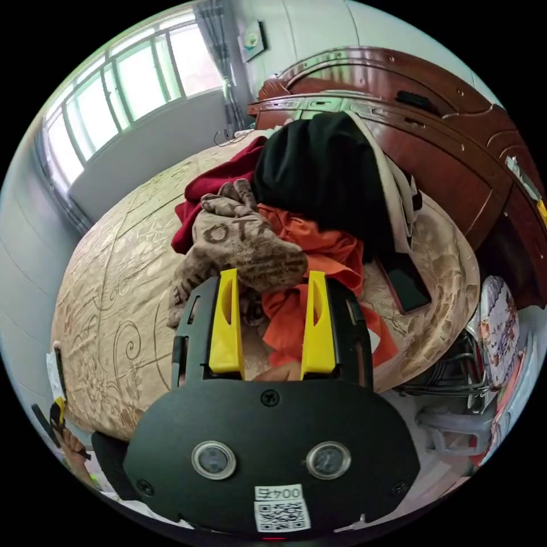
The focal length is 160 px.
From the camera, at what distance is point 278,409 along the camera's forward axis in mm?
42

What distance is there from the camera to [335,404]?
0.042 m
